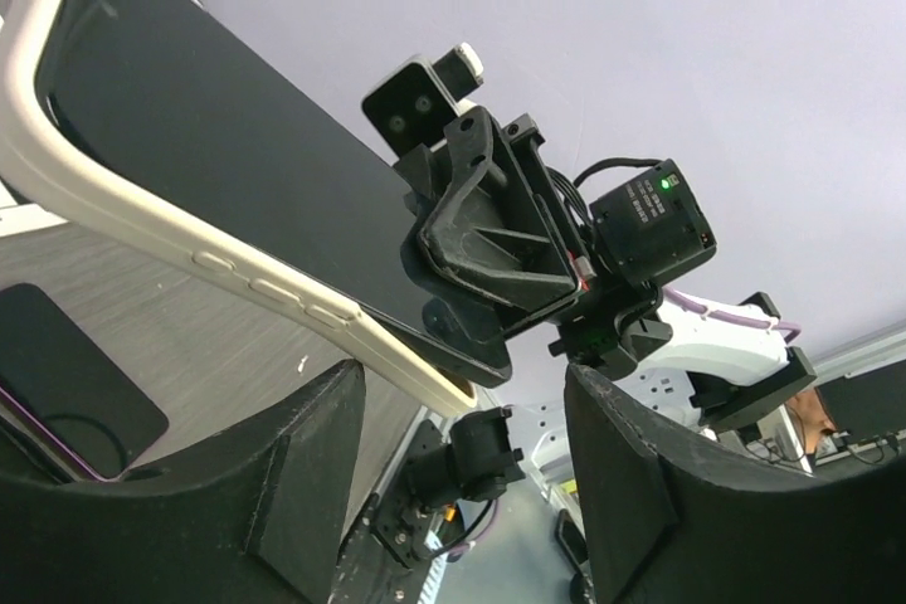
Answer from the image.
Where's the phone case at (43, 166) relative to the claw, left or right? Left
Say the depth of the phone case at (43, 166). 0.074 m
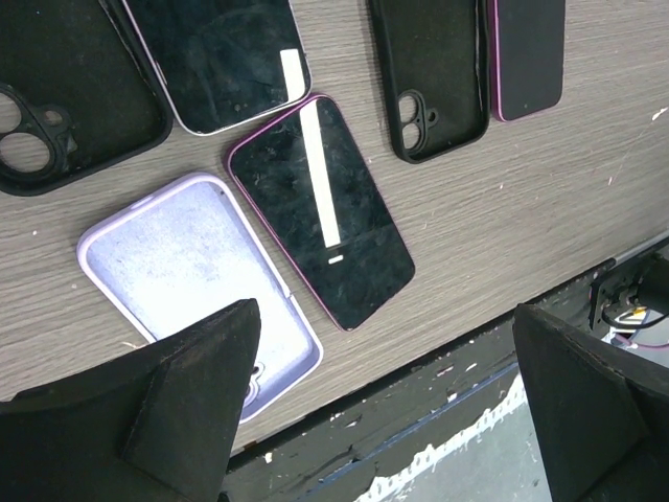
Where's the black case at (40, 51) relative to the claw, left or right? Left
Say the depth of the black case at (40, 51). 0.176 m
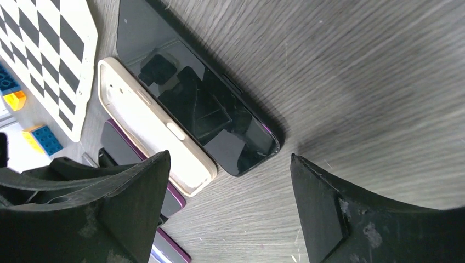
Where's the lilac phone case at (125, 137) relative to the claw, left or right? Left
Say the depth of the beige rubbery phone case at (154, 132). 0.245 m
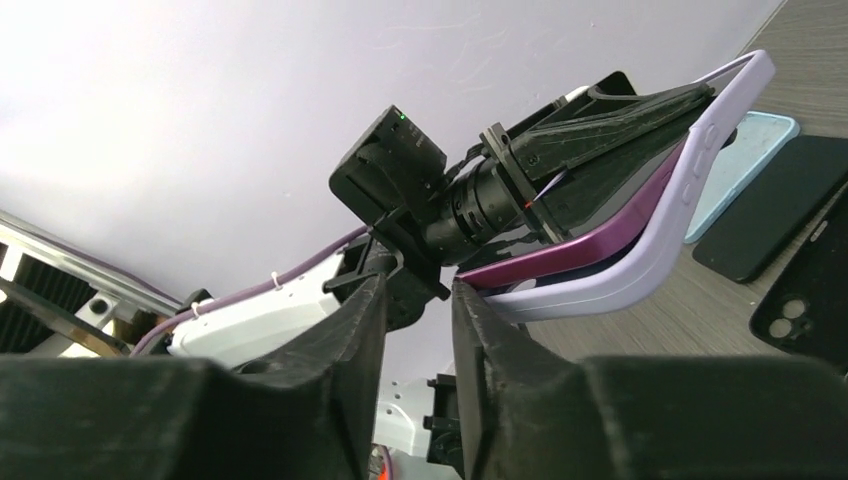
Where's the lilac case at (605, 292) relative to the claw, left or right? Right
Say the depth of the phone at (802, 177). 0.379 m
